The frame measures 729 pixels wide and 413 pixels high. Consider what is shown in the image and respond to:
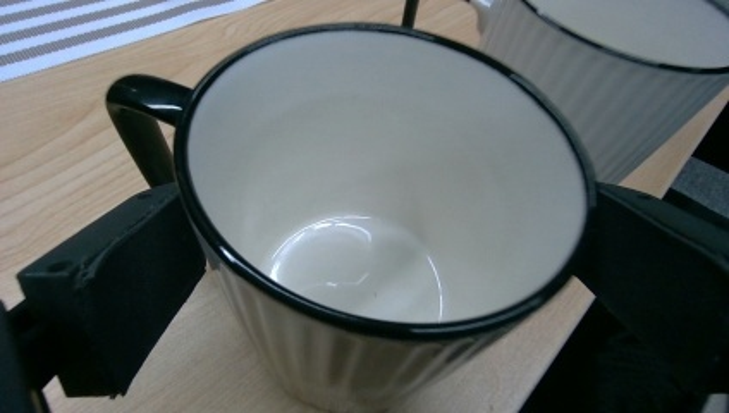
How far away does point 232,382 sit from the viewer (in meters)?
0.14

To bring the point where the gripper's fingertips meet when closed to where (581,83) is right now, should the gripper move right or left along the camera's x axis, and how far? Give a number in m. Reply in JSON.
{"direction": "right", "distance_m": 0.067}

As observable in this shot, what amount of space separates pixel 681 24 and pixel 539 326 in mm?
129

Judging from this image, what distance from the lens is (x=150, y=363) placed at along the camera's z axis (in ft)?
0.45

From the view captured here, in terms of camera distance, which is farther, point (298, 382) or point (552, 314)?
point (552, 314)

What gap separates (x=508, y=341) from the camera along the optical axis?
15.7 centimetres

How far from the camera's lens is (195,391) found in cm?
13.4

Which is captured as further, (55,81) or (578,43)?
(55,81)

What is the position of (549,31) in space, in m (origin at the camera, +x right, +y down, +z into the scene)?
(0.059, -0.056, 0.119)

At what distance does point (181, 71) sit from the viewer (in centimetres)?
23.4

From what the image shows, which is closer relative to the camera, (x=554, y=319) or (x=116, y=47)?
(x=554, y=319)

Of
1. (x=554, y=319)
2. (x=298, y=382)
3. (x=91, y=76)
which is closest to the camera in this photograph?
(x=298, y=382)

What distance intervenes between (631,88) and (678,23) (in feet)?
0.16

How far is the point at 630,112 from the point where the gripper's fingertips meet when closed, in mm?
89

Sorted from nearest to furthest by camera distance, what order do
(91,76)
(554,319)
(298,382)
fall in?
(298,382), (554,319), (91,76)

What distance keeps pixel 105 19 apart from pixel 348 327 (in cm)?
30.9

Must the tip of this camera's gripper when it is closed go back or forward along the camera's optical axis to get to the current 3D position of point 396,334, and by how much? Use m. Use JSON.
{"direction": "back", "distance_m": 0.052}

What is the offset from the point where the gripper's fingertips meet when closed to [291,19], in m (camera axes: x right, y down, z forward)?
(-0.061, -0.138, 0.176)

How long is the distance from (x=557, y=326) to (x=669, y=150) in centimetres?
16.6

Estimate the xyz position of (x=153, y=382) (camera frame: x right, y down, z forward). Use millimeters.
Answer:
(-76, 64, 134)

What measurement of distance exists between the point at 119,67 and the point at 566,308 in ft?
0.93

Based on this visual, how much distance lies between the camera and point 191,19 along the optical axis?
26.9 centimetres

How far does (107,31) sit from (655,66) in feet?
1.00

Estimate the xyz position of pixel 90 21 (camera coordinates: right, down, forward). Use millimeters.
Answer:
(-188, -127, 253)

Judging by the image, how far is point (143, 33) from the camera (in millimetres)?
252

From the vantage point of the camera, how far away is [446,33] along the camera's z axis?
299mm

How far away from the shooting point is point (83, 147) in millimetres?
191
